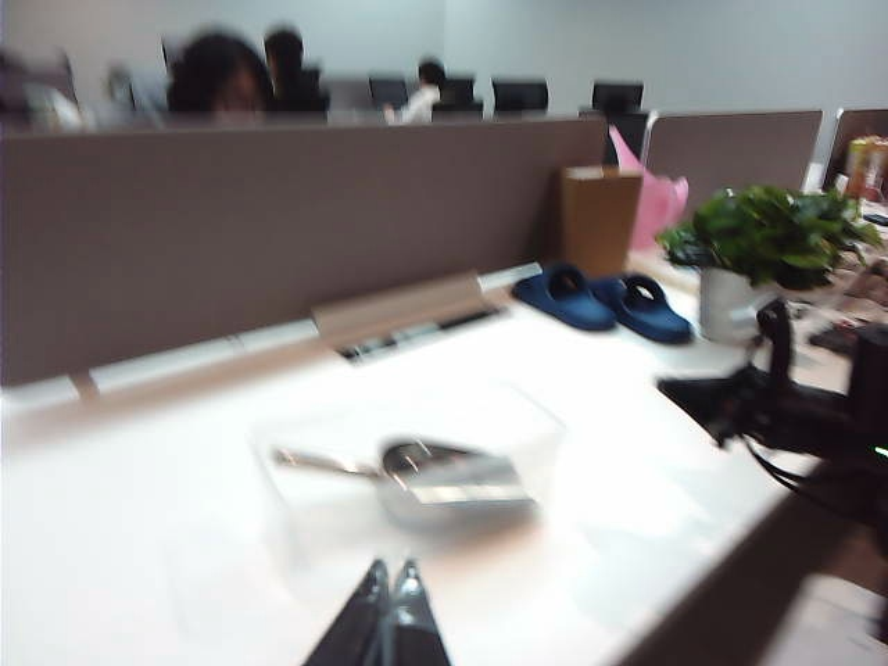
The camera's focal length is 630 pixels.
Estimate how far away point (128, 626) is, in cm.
48.5
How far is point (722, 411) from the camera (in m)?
0.558
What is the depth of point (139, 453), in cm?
68.6
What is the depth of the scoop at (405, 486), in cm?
63.0
